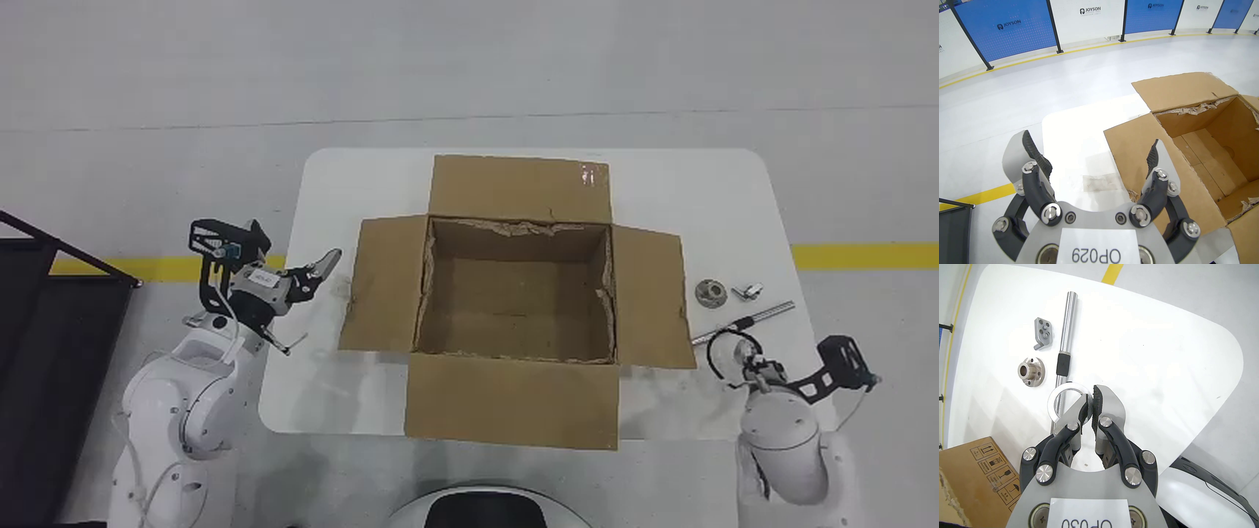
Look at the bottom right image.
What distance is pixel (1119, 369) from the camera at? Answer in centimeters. 15.8 cm.
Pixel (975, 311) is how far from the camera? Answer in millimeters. 308 mm.
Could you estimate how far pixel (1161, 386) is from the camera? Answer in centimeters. 13.8 cm.
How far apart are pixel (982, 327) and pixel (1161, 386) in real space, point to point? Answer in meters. 0.429 m.
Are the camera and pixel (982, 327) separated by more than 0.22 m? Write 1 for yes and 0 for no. 1
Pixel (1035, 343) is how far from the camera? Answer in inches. 8.5 in.
